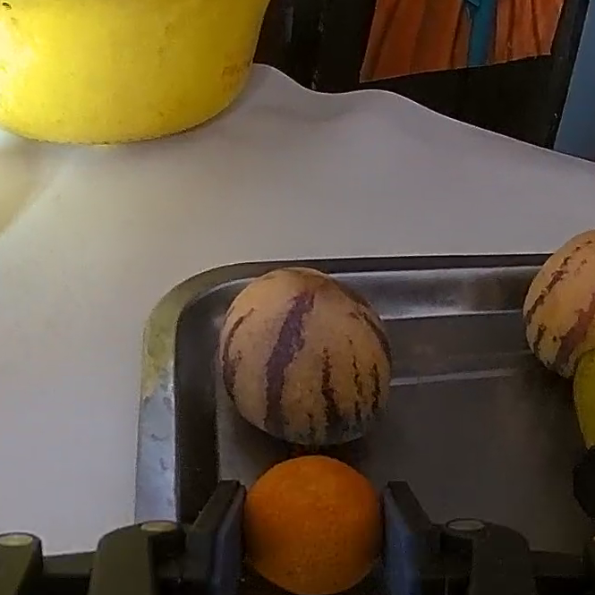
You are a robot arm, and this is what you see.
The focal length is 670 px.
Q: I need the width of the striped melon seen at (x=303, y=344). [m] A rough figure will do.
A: About 0.05 m.
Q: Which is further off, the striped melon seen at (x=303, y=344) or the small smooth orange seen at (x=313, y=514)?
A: The striped melon lies farther out.
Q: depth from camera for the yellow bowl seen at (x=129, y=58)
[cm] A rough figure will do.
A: I'd say 28 cm.
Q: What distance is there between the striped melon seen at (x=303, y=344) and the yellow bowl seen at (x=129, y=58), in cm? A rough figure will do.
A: 19 cm or so.
